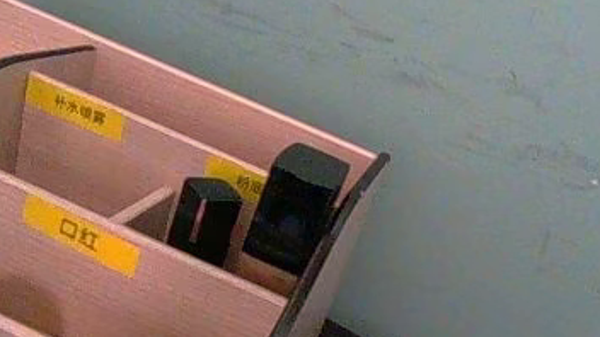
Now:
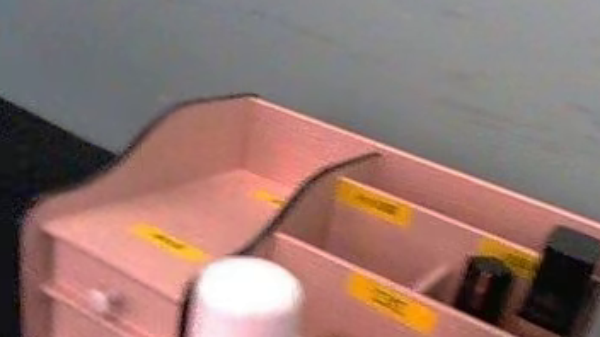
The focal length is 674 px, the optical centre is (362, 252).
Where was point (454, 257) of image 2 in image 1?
[175, 179]
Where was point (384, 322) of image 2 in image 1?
[73, 260]
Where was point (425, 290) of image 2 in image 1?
[131, 219]
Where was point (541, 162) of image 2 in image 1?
[296, 72]
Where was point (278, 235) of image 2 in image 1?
out of view
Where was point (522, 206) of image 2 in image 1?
[265, 121]
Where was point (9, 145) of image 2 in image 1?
out of view
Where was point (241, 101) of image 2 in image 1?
out of view
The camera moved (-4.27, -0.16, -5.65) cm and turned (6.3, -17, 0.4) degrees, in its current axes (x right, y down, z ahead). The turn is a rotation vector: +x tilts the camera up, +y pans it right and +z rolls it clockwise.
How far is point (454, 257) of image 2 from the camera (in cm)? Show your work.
Match in image 1: (175, 179)
Lens distortion: small
Without the rotation = (175, 179) rotated by (-6.3, 17, -0.4) degrees = (380, 256)
Parallax in x = 380 − 454 = -74 px
Pixels from centre = 380 − 362 = 18 px
Depth = (focal length × move right − pixels from centre × move ahead) ÷ parallax = (674 × (-4.27) − 18 × (-5.65)) ÷ (-74) = (-2877.98 − (-101.7)) ÷ (-74) = -2776.28 ÷ (-74) = 37.5 cm
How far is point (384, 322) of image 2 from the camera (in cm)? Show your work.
Match in image 1: (73, 260)
Lens distortion: small
Without the rotation = (73, 260) rotated by (-6.3, 17, -0.4) degrees = (288, 333)
Parallax in x = 288 − 384 = -96 px
Pixels from centre = 288 − 362 = -74 px
Depth = (focal length × move right − pixels from centre × move ahead) ÷ parallax = (674 × (-4.27) − (-74) × (-5.65)) ÷ (-96) = (-2877.98 − 418.1) ÷ (-96) = -3296.08 ÷ (-96) = 34.3 cm
